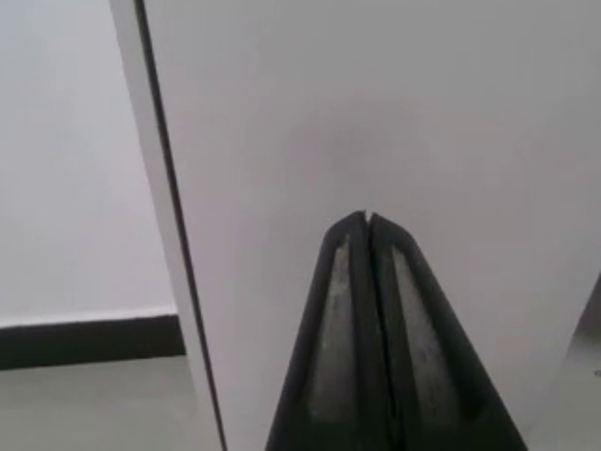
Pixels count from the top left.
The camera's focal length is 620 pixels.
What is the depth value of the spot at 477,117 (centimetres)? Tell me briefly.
Seen from the camera, the spot at 477,117 lies at a depth of 25.5cm.
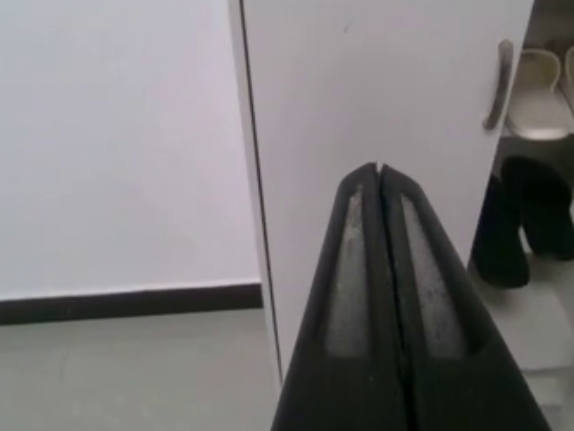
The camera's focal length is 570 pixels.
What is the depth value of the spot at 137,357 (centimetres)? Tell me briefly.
Seen from the camera, the spot at 137,357 lies at a depth of 101.7cm.
